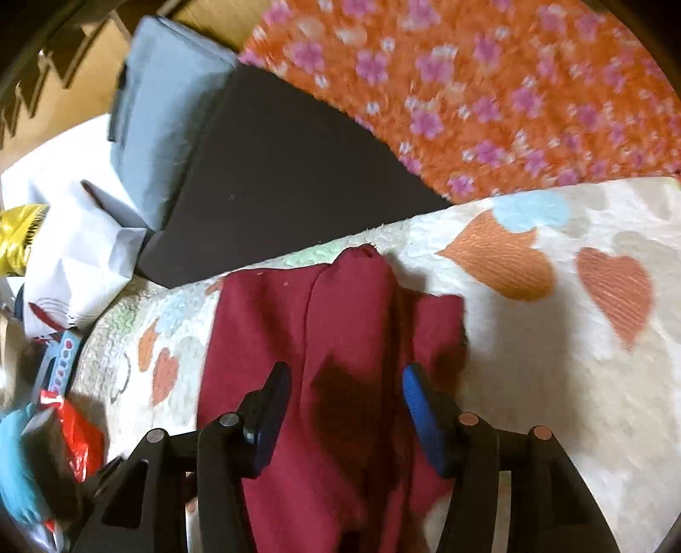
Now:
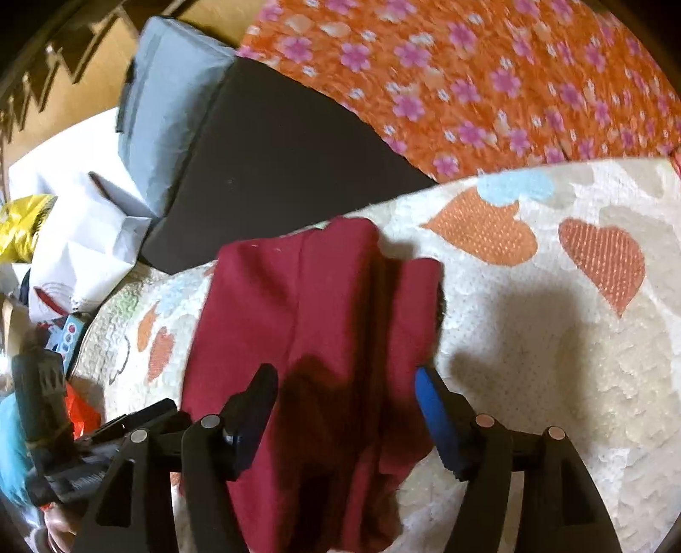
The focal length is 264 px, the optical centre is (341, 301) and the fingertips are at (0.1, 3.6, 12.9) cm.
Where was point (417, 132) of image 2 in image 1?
[433, 150]
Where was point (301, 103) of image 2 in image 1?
[310, 116]
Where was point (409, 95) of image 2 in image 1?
[427, 111]
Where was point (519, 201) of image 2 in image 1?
[536, 229]
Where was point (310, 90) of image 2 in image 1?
[321, 102]
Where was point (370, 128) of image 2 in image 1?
[384, 145]
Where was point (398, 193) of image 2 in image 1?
[411, 214]
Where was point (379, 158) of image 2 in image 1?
[393, 177]
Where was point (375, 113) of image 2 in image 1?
[391, 129]
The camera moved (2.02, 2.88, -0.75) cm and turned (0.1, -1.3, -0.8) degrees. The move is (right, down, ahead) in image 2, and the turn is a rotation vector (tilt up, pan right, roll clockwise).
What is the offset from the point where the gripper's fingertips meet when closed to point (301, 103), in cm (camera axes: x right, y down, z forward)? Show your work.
Match in image 1: (310, 116)
Lens distortion: too large to triangulate
Depth ≈ 21.9 cm
Right of the camera ≈ -4.3 cm
Down from the camera ≈ -21.1 cm
Offset = (right, down, depth) - fingertips = (-4.3, -21.1, 21.9) - (0.1, 3.6, 12.9) = (-4.4, -24.7, 9.0) cm
Between the fingers? no
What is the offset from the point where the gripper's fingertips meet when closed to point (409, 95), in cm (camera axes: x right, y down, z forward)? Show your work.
Match in image 1: (427, 111)
Lens distortion: too large to triangulate
Depth ≈ 19.7 cm
Right of the camera ≈ 6.7 cm
Down from the camera ≈ -20.6 cm
Offset = (right, down, depth) - fingertips = (6.7, -20.6, 19.7) - (0.1, 3.6, 12.9) = (6.6, -24.2, 6.8) cm
Between the fingers? no
